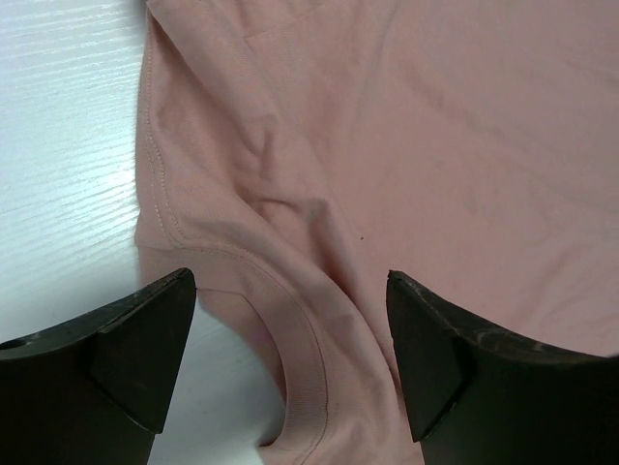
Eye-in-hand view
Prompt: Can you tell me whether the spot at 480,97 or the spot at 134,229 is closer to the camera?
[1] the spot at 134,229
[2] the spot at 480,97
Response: [1]

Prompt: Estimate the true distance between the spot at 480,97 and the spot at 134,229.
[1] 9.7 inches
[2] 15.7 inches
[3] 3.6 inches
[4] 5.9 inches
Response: [1]

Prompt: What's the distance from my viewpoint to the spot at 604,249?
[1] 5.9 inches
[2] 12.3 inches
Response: [2]

